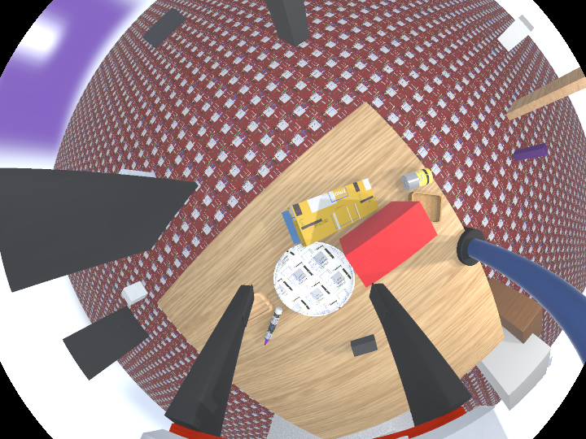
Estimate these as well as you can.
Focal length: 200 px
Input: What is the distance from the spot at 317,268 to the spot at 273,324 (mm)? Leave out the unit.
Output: 179
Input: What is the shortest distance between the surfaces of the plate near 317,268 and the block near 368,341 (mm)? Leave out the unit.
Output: 113
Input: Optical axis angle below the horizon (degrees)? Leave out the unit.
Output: 80
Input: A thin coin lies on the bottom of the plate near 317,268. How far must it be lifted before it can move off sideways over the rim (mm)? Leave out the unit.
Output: 17
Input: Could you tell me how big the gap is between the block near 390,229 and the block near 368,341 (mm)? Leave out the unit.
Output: 201
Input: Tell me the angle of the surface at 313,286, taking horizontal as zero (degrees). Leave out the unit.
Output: 0
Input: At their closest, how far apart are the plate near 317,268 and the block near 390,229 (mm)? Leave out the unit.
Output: 6
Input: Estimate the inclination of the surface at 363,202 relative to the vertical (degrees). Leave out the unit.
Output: 55
